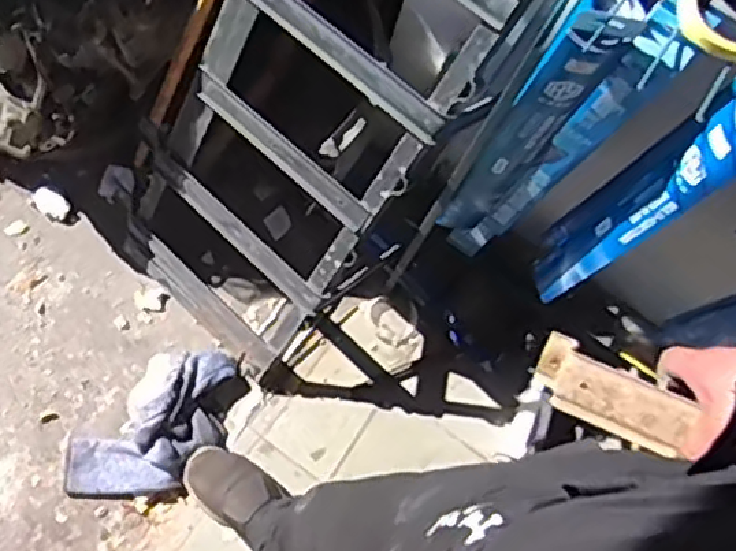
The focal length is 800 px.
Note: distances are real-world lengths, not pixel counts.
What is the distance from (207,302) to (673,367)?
0.83 meters

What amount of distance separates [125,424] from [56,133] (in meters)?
0.51

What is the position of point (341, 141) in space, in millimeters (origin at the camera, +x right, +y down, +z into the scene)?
(-41, -192, 1124)

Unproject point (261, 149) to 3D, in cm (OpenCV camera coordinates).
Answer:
(-16.2, -19.0, 117.8)

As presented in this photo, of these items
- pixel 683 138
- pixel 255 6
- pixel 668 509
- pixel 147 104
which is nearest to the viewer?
pixel 668 509

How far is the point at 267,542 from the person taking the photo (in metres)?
1.22

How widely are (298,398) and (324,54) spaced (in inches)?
25.76

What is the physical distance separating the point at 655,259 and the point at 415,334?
0.43 meters

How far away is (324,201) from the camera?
1165mm

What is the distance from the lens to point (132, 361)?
142.2 cm

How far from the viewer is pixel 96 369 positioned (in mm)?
1400

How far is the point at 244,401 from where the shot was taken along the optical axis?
1.44 m

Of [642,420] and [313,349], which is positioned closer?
[642,420]

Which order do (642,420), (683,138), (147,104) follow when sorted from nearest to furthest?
(642,420) → (683,138) → (147,104)

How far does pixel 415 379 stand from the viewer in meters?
1.50

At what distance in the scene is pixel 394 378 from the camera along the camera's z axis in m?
1.50

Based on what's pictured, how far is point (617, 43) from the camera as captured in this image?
0.78m

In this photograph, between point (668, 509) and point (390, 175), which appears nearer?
point (668, 509)

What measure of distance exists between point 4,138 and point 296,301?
55.5cm

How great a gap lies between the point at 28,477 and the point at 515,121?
994mm

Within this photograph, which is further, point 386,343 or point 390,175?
point 386,343

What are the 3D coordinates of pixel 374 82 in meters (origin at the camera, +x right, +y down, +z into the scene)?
(0.005, -0.255, 1.040)

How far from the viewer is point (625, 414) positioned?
2.473ft
